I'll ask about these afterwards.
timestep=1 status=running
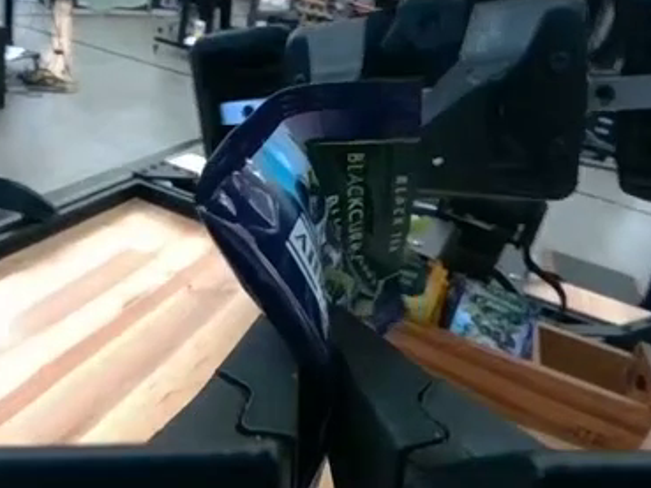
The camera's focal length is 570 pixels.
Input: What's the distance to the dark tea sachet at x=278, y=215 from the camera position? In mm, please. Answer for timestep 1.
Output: 86mm from the camera.
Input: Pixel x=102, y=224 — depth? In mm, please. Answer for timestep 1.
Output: About 569mm.
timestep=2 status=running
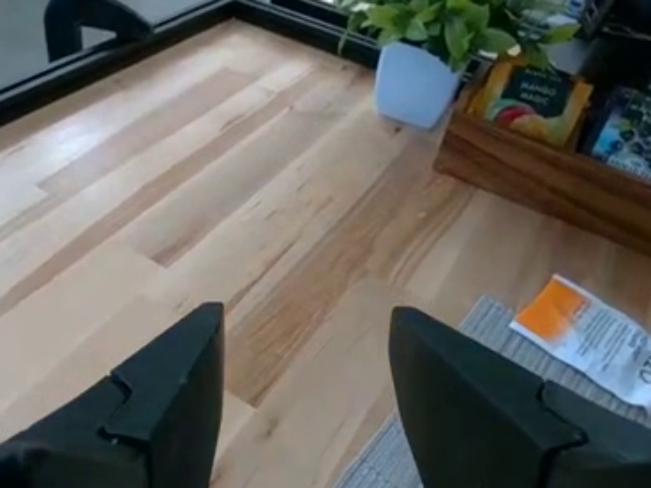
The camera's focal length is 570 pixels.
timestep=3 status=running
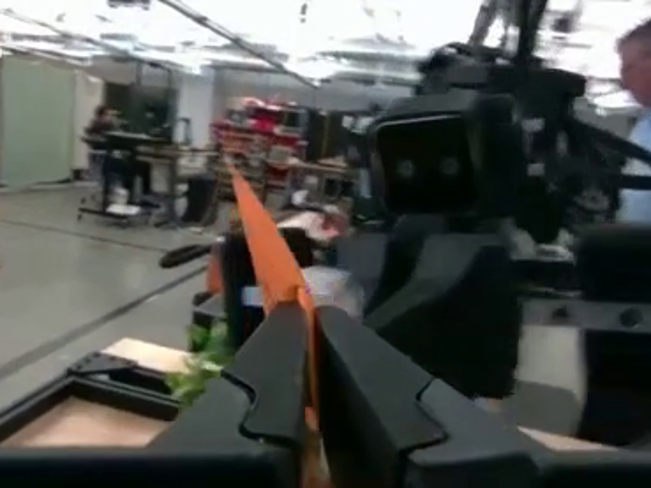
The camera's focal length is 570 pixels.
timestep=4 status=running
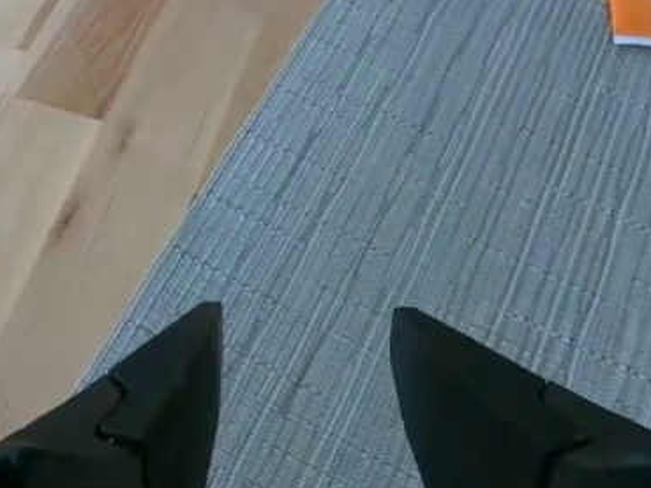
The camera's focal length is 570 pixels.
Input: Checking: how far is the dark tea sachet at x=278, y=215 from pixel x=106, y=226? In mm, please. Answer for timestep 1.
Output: 528mm
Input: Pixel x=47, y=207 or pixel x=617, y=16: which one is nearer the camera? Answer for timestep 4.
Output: The closer one is pixel x=47, y=207.
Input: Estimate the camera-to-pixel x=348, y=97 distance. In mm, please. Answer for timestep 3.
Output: 5440mm or so.
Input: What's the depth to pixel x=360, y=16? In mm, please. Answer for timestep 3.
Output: Depth: 5331mm.
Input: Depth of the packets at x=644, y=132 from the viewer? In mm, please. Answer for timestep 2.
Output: 410mm or so.
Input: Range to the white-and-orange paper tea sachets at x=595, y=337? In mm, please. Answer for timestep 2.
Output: Roughly 342mm from the viewpoint.
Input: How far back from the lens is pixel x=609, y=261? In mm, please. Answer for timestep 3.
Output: Roughly 210mm from the viewpoint.
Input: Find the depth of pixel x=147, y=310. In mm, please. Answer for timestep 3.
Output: About 3530mm.
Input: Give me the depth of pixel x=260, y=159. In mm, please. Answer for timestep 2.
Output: Close to 416mm.
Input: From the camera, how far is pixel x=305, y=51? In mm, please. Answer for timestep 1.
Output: I'd estimate 195mm.
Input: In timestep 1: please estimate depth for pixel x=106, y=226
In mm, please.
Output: The depth is 567mm.
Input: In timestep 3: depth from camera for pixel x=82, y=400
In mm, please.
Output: 599mm, roughly.
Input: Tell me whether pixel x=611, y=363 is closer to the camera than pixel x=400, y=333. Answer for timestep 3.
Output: no
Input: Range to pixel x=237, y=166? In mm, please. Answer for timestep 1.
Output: Approximately 83mm.
